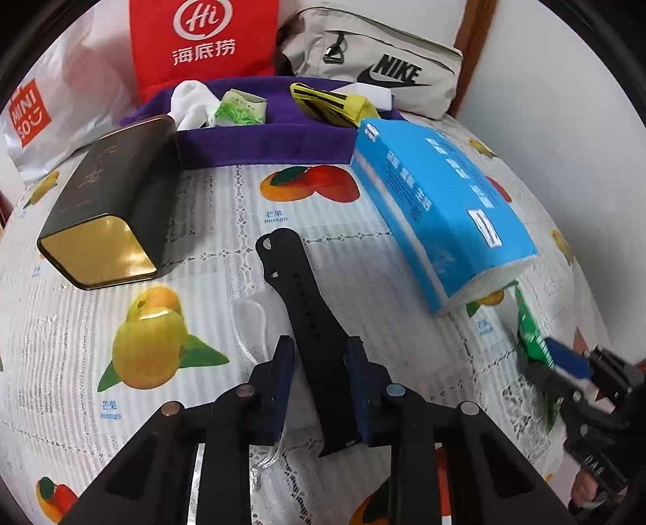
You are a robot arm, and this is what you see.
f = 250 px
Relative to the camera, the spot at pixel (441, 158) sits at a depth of 14.7 centimetres.
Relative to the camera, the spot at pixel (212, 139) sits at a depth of 17.3 centimetres.
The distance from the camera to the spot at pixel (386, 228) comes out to 18.5 centimetres.
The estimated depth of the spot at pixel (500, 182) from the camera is 28.4 centimetres.
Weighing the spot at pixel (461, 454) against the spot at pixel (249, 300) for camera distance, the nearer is the spot at pixel (461, 454).
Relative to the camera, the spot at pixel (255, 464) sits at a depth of 9.3 centimetres.
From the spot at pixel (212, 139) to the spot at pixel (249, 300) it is 14.5 centimetres.
